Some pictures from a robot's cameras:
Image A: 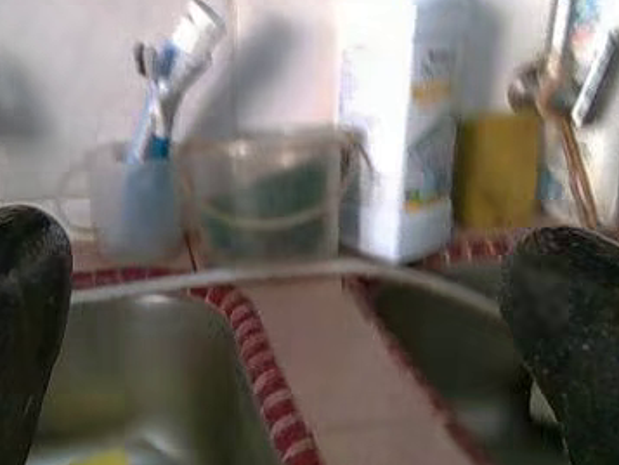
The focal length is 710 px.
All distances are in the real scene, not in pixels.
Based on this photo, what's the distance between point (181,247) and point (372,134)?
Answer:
164 mm.
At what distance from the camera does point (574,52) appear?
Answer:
569 mm.
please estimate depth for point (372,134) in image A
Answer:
497 mm.
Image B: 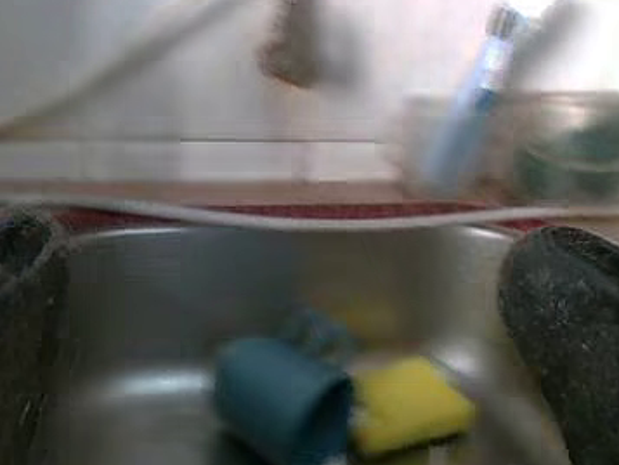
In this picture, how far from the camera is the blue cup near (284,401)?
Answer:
486 mm.
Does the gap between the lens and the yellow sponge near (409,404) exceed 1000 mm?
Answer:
No.
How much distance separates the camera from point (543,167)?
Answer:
566 mm.
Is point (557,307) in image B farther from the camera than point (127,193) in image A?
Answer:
No.
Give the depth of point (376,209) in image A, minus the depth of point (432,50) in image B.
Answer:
-111 mm.
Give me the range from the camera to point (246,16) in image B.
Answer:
570 mm.
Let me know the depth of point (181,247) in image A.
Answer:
520 mm.
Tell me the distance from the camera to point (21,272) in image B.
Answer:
79 mm.
